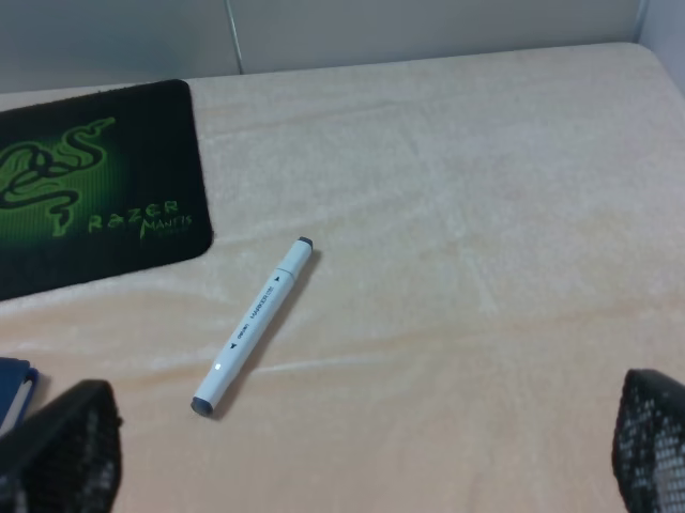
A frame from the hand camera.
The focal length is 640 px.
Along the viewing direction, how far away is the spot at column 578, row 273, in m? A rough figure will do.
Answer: About 0.46 m
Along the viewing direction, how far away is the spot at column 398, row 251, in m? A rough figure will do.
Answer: About 0.48 m
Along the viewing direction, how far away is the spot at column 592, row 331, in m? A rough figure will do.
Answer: About 0.42 m
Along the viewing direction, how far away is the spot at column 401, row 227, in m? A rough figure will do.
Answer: About 0.50 m
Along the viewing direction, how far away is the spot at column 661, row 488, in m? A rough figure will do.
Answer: About 0.10 m
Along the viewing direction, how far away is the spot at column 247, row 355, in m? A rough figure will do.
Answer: About 0.42 m
